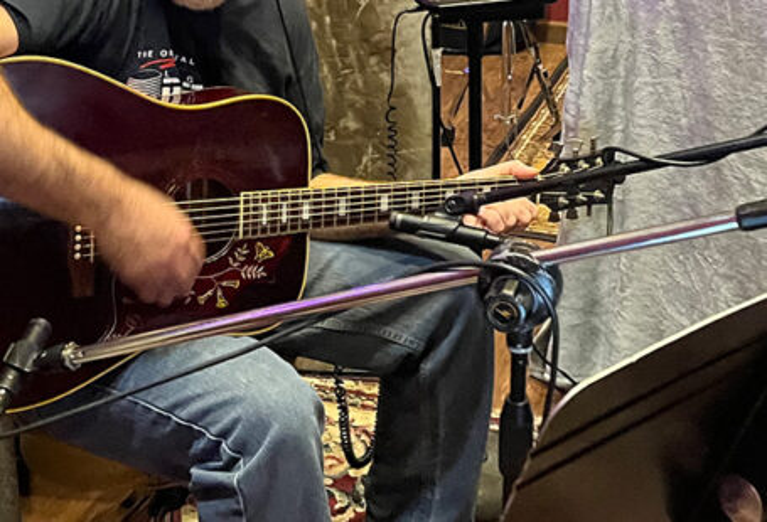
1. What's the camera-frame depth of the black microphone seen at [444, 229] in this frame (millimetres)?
1776 mm or so.
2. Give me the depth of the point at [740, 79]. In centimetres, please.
Roughly 252.4 cm from the viewpoint.
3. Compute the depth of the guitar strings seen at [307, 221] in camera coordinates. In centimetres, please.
217.2 cm or so.
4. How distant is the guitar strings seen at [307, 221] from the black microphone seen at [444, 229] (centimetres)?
43.3 cm or so.
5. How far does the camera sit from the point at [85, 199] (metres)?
That's 1.889 m.
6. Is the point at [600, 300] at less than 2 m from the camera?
no
